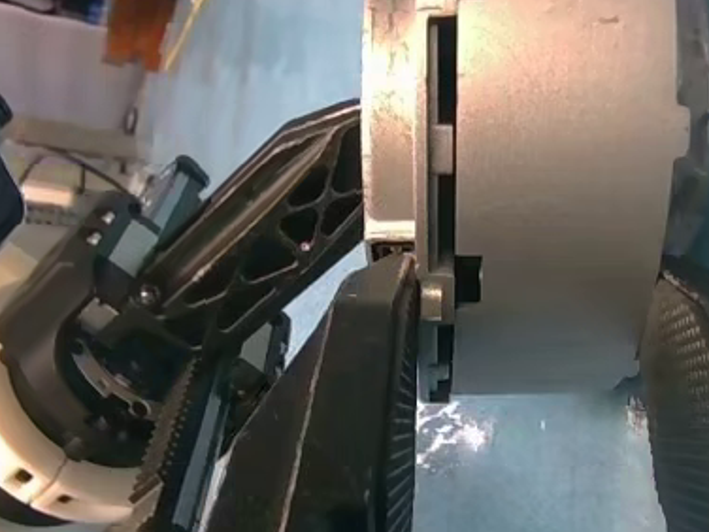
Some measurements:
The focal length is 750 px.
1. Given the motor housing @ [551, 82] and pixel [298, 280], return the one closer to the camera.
motor housing @ [551, 82]
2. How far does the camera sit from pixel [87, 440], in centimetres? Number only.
17.3
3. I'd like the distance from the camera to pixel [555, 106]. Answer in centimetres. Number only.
8.1
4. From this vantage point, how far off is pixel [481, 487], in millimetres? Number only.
176
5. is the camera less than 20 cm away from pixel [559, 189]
yes
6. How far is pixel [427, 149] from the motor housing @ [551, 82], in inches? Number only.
0.6
